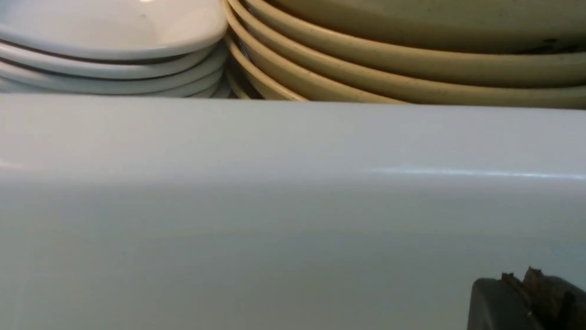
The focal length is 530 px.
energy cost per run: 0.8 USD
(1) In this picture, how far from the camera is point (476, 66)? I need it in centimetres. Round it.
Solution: approximately 19 centimetres
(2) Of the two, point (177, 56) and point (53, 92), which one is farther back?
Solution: point (177, 56)
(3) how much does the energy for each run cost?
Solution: 0.8 USD
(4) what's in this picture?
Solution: A close-up of a smooth pale surface with stacks of white and tan dishes behind it and a dark gripper-like part in the corner.
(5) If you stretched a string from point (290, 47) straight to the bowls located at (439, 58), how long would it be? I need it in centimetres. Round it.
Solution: approximately 6 centimetres
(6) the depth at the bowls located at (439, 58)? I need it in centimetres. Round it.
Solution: approximately 19 centimetres
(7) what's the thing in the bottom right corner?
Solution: It's a dark object with a rough brownish top, probably part of the gripper.
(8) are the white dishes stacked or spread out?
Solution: They're stacked on top of each other.
